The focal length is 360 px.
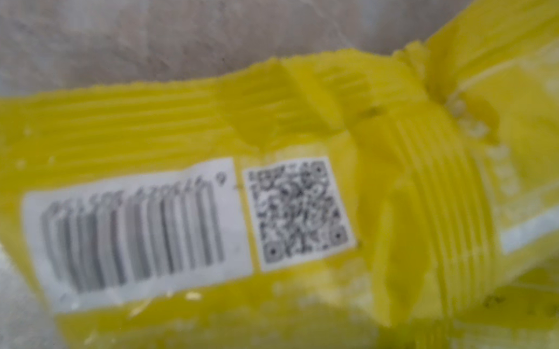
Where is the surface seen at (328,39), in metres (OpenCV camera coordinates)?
(0.011, -0.029, 0.083)

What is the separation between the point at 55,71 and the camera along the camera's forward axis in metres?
0.073

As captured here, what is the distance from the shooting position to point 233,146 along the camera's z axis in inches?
2.57

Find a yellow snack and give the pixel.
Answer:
(298, 209)

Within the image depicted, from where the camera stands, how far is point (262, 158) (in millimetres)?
64

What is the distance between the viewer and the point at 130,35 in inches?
2.91

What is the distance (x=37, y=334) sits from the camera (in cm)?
8.6

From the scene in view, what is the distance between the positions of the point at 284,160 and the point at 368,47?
0.128ft

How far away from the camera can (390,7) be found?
84mm

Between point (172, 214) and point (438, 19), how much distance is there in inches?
2.98

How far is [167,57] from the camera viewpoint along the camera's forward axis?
0.077 meters

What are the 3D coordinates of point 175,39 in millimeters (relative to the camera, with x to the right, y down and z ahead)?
(-22, -27, 76)

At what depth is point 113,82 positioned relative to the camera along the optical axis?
0.076m

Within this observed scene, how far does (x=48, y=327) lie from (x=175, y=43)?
0.224ft
